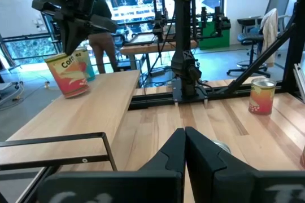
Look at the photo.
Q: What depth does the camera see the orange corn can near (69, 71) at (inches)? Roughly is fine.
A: 17 in.
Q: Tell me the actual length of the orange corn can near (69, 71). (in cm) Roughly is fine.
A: 10 cm.
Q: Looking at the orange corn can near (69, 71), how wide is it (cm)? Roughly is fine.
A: 6 cm.
